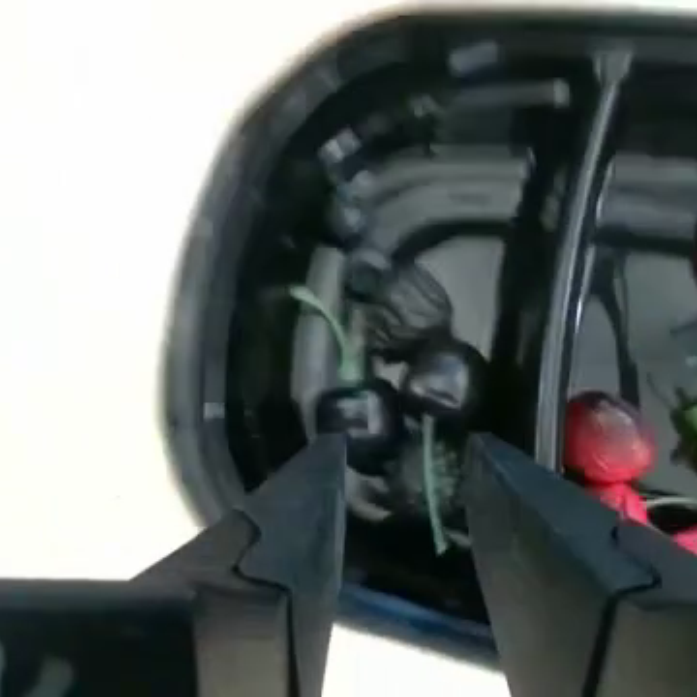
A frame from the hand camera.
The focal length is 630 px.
Q: What's the forward offset of the raised divider @ 581,272 from the fingertips along the tool axis? In cm, please.
A: Roughly 4.4 cm
Q: how far is the black oval tray @ 210,368 away from the gripper tips
In cm, please.
A: Roughly 5.7 cm
Q: If I want the fingers aimed exactly at the raised divider @ 581,272, how do I shift them without going forward? In cm, please.
A: Right 4.4 cm and up 2.4 cm
